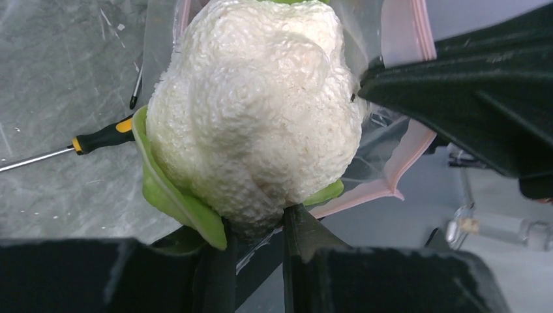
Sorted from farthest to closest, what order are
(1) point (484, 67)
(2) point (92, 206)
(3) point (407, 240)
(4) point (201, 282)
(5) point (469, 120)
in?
(3) point (407, 240), (2) point (92, 206), (5) point (469, 120), (1) point (484, 67), (4) point (201, 282)

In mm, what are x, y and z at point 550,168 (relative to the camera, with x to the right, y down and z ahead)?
(105, 4, 106)

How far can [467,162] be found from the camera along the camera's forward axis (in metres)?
0.730

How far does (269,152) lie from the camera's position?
0.092 meters

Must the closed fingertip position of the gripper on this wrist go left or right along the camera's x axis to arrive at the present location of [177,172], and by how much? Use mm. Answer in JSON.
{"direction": "left", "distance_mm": 27}

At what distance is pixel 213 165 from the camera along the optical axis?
92 mm

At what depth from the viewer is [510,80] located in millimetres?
82

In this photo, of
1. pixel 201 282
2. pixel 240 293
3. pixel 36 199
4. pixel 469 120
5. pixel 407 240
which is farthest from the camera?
pixel 407 240

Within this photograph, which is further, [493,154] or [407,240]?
[407,240]

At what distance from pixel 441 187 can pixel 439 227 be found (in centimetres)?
10.8

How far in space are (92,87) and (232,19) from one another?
265 millimetres

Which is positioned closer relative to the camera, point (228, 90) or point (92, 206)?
point (228, 90)

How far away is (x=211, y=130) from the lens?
88mm

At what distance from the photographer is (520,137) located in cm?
10.9

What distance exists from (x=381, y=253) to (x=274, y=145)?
2.46 inches

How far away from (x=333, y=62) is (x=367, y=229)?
518mm

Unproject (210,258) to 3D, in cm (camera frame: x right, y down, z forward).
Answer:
(-1.7, 2.6, 7.2)

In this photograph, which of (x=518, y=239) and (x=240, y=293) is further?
(x=518, y=239)

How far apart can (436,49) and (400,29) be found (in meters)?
0.014

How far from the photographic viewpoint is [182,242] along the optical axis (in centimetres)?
7.4

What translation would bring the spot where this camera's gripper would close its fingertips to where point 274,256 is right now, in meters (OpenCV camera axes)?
(0.005, 0.134, 0.283)

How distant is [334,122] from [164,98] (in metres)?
0.060

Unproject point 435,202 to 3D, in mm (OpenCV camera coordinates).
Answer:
(417, 115, 727)

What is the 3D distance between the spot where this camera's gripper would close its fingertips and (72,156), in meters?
0.242

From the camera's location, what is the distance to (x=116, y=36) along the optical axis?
0.298 m

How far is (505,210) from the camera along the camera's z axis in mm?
819

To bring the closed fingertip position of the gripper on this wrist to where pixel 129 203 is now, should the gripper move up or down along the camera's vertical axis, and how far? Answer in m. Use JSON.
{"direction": "down", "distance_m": 0.034}
